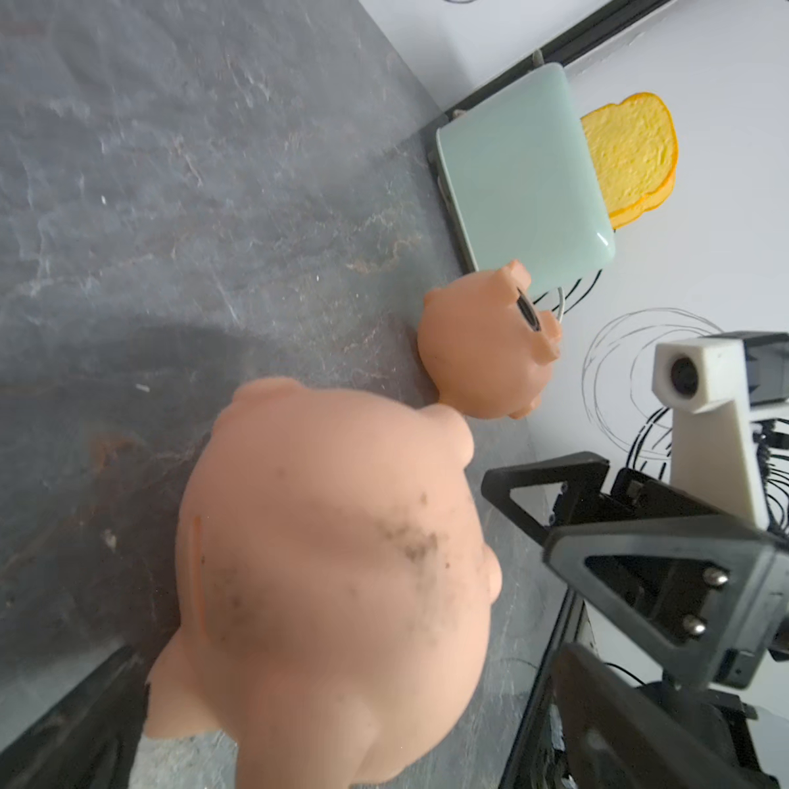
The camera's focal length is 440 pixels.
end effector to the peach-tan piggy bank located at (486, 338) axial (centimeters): 25
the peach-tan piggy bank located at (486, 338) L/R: right
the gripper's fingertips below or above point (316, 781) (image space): above
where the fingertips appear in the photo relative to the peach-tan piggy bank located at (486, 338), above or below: below
